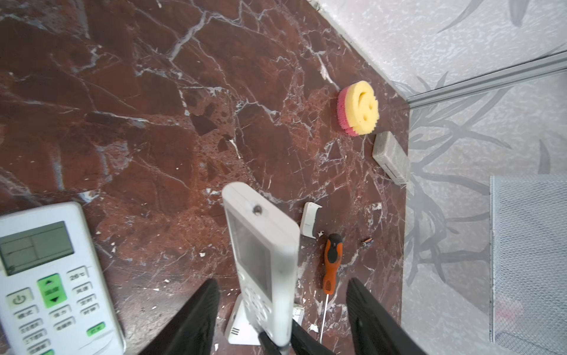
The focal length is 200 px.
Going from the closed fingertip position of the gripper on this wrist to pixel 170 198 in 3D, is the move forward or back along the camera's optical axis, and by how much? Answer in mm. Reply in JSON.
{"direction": "forward", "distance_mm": 126}

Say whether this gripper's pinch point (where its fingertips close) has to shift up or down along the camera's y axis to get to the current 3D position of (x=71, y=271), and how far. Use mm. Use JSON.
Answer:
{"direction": "down", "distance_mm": 21}

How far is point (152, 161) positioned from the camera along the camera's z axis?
0.211 meters

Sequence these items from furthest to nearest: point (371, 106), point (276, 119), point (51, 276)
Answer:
point (371, 106), point (276, 119), point (51, 276)

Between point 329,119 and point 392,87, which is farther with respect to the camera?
point 392,87

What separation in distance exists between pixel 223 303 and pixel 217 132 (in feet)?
0.672

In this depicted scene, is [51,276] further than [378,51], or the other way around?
[378,51]

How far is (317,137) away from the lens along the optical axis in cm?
37.8

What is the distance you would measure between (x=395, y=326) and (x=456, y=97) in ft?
2.617

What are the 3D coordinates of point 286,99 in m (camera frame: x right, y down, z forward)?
(0.007, -0.119, 0.330)

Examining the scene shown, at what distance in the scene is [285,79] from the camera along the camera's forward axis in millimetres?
330

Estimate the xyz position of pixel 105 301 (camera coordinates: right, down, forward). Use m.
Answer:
(-0.156, 0.102, 0.174)

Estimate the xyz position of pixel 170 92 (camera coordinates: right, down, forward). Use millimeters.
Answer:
(-126, -89, 224)

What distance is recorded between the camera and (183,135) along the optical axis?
0.230 m

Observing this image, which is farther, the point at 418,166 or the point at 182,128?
the point at 418,166

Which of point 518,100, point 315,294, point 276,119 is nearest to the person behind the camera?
point 276,119

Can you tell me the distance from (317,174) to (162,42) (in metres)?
0.286

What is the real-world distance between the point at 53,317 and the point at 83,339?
29mm

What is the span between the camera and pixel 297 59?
1.139ft

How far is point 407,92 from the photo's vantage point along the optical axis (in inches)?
26.43

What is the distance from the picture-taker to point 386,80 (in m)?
0.591

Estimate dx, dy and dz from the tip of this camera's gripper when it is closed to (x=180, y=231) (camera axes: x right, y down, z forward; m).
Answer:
(-0.114, 0.007, 0.131)

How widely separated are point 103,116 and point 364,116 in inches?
16.54

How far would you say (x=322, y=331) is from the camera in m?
0.379

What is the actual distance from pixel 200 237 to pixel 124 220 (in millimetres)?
77

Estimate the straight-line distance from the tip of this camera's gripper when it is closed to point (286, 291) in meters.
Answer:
0.018

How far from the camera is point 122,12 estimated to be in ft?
0.651
